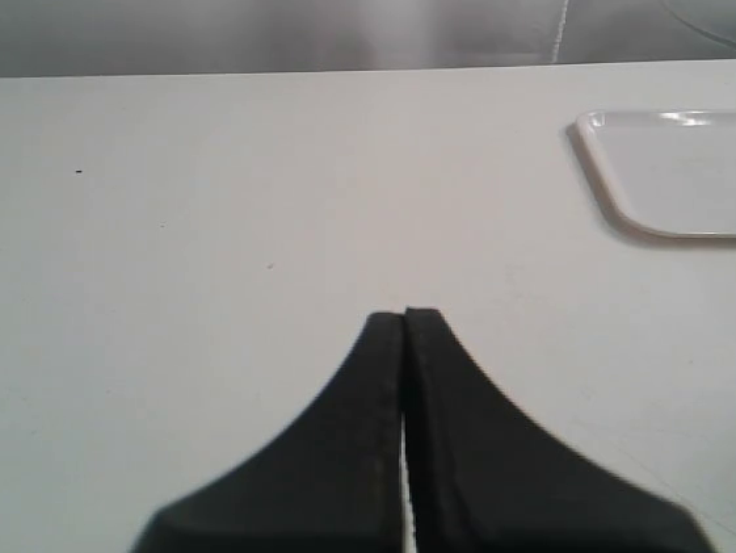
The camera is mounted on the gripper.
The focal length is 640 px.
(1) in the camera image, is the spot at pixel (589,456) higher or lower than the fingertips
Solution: lower
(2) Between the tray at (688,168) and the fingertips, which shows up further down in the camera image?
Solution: the fingertips
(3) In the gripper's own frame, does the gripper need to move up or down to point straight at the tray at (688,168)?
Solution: down
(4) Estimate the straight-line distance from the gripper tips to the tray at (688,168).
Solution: 43.5 cm
